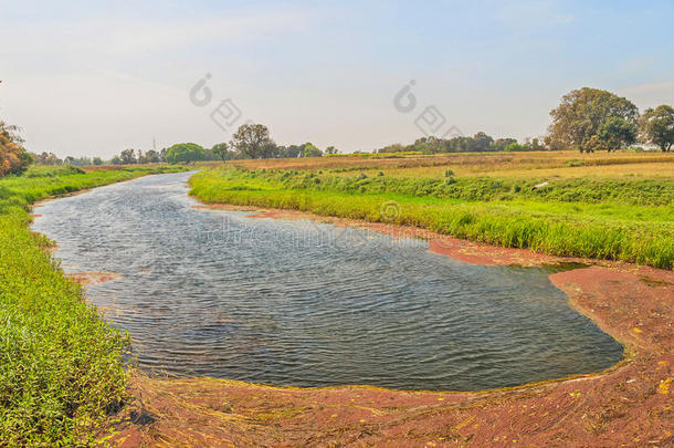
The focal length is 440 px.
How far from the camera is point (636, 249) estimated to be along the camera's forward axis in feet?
56.1

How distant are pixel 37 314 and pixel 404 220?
23.0 metres

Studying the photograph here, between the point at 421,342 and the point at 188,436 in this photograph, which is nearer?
the point at 188,436

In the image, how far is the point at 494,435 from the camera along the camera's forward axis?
20.5 feet

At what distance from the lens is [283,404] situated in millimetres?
7352

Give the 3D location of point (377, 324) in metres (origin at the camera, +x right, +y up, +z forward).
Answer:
(1.07, -2.68, 11.59)

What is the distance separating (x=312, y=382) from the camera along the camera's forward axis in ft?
27.7

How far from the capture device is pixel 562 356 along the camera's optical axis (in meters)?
9.62

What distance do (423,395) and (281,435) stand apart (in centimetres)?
280

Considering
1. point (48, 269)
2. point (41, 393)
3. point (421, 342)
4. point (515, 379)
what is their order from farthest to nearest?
1. point (48, 269)
2. point (421, 342)
3. point (515, 379)
4. point (41, 393)

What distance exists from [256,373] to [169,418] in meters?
2.34

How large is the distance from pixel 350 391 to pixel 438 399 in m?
1.55

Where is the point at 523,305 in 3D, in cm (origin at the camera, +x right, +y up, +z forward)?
(564, -248, 1319)

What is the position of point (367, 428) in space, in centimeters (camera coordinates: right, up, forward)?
(45, -305, 651)

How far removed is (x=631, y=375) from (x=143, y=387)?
355 inches

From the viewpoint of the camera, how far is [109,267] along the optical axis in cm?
1778

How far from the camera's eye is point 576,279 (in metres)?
15.6

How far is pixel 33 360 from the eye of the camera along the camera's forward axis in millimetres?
6105

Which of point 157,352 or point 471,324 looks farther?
point 471,324

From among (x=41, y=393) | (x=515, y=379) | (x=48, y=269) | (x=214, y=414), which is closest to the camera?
(x=41, y=393)

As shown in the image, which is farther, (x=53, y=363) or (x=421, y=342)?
(x=421, y=342)

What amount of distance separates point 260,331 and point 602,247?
15.1m

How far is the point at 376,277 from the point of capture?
16.6 meters
